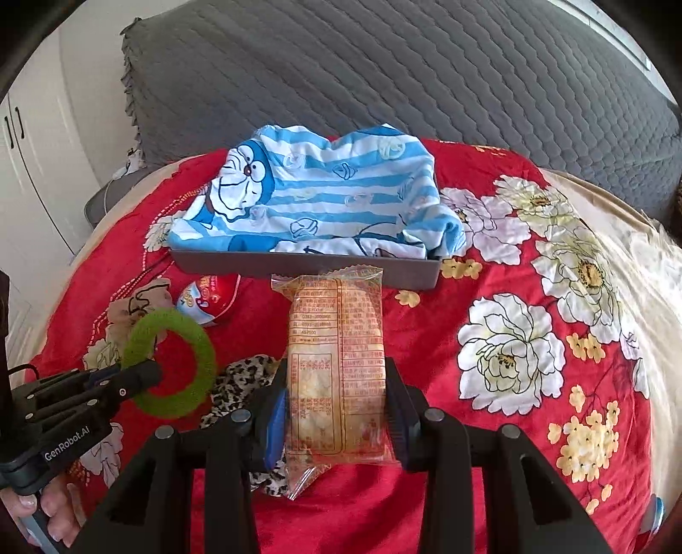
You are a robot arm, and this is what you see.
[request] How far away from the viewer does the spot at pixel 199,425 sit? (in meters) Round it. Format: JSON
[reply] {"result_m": 0.17}
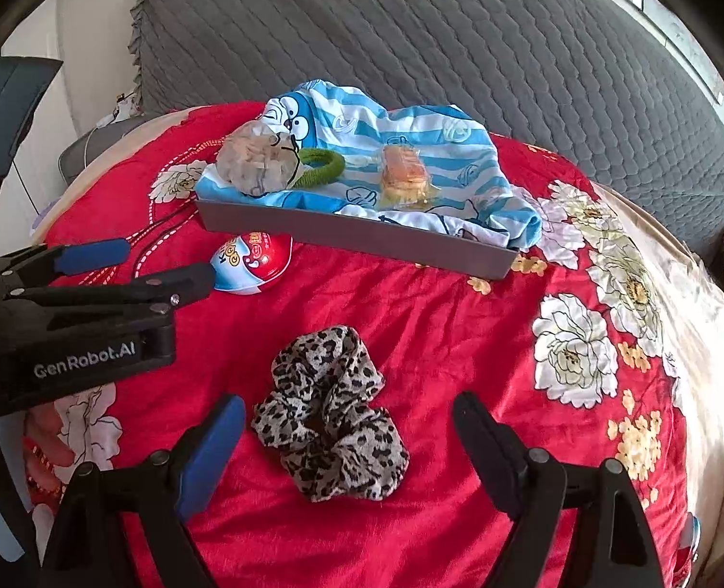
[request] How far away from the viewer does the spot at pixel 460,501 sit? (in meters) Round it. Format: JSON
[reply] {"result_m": 0.13}
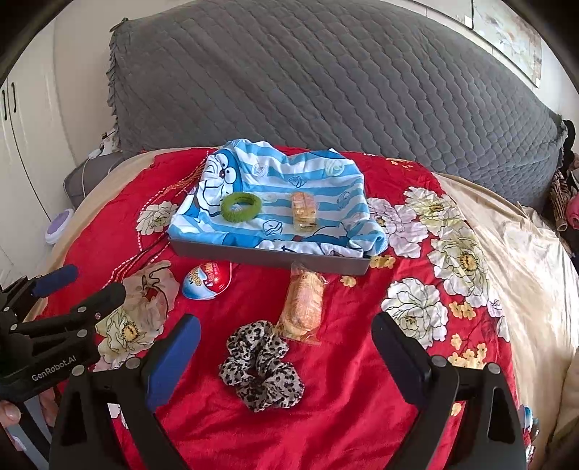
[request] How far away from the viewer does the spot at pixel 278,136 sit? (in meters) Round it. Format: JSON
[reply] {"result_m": 0.61}
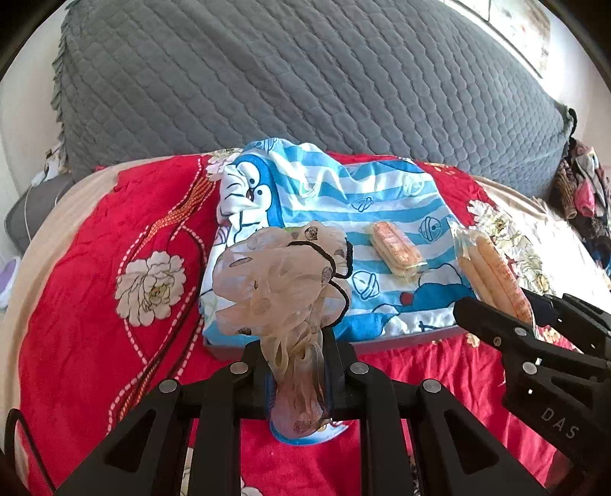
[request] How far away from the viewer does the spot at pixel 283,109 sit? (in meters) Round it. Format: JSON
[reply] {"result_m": 0.44}
